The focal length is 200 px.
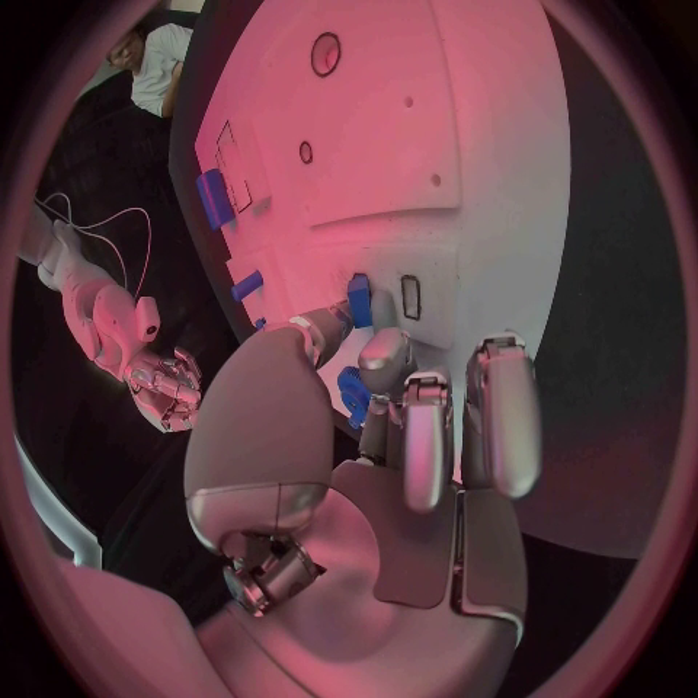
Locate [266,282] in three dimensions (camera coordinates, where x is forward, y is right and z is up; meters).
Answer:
(0.219, -0.104, 0.064)

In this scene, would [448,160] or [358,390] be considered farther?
[358,390]

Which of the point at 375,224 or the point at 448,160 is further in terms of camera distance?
the point at 375,224

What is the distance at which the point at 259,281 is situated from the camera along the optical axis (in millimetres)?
214

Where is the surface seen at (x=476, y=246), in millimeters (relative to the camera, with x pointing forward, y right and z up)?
(83, 61, 41)

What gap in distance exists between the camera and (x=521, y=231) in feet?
0.21

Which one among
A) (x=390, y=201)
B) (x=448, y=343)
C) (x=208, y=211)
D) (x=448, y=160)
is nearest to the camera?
(x=448, y=160)

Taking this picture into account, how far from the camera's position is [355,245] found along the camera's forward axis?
0.13m

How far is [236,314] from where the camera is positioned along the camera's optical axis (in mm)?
450

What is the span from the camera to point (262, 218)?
179mm

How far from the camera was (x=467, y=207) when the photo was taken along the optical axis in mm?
76

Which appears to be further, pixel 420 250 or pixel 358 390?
pixel 358 390

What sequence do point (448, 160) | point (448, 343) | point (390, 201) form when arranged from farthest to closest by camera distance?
point (448, 343)
point (390, 201)
point (448, 160)

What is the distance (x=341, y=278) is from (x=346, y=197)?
0.05 m

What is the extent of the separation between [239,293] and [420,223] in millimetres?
194

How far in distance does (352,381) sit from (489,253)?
161mm

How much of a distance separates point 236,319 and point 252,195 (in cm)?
39.5

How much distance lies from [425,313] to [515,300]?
0.05 metres

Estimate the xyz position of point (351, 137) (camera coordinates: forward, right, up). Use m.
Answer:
(0.083, -0.001, 0.091)

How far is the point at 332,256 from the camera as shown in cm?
14.4

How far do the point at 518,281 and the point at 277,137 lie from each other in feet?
0.59

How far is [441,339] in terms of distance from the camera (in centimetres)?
12.1

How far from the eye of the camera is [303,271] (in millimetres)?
182
